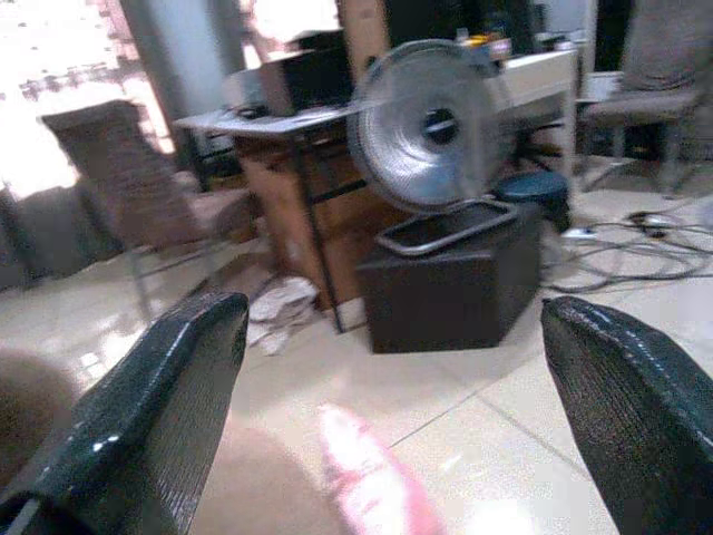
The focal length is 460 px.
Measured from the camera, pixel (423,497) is 604 mm away.
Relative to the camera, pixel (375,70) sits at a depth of 1117 mm.
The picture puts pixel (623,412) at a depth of 71 mm.
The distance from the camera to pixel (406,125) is 1148 mm.
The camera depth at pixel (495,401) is 1082 mm.
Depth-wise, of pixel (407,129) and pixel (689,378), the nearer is pixel (689,378).
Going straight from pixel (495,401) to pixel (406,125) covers 714 mm.
